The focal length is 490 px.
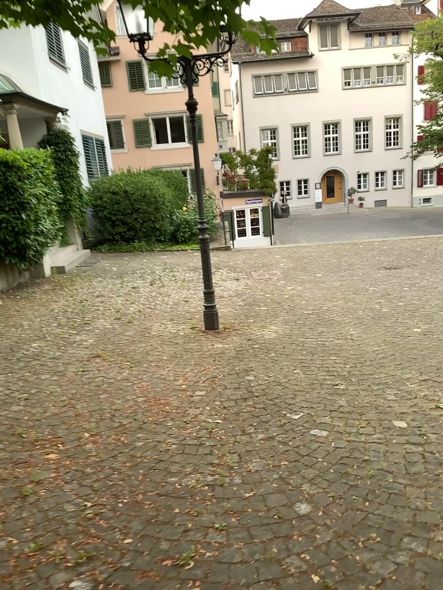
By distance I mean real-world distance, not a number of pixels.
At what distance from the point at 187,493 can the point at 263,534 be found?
52 centimetres

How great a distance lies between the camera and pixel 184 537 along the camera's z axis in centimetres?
224

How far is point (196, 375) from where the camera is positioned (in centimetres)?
432

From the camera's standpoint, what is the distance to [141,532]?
2.30 meters

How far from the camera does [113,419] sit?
11.6 ft

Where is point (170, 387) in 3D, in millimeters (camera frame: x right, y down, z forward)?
(-429, 781, 4086)

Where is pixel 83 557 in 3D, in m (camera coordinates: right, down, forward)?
(-0.61, 1.16, 2.16)

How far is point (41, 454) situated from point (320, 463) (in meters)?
1.73

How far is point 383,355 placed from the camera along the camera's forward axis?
4566 mm

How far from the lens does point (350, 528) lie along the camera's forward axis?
2227mm

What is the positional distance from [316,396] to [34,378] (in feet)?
8.37

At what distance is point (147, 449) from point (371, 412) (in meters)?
1.53

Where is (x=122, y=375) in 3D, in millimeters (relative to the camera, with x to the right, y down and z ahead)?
(-900, 742, 4422)

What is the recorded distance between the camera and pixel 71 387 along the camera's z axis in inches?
166

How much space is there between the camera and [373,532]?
2.19 m

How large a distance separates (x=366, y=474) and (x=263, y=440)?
696mm

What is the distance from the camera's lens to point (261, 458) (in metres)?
2.87
